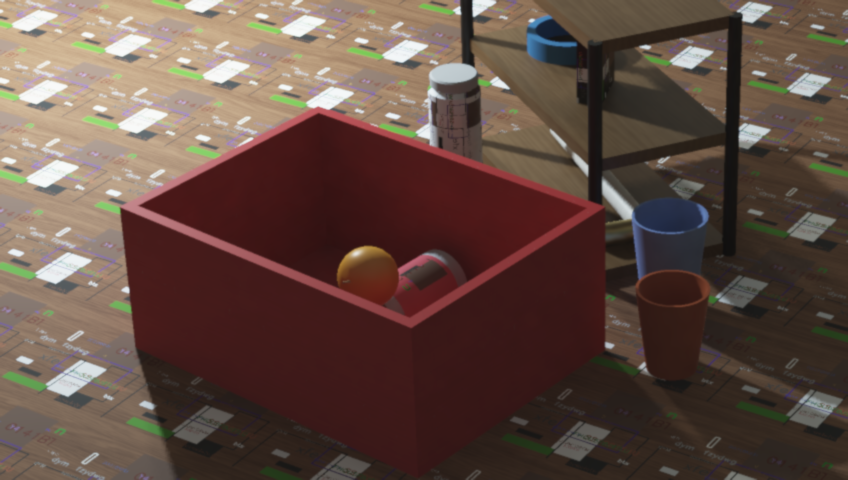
depth to the jar at <456, 110>: 2.7 m.
the spot at pixel <291, 175> depth (from camera): 2.6 m.
range to the cup at <669, 235>: 2.5 m.
distance from camera to the spot at pixel <733, 242>: 2.6 m.
measured depth of the spot at pixel <26, 87>: 3.1 m.
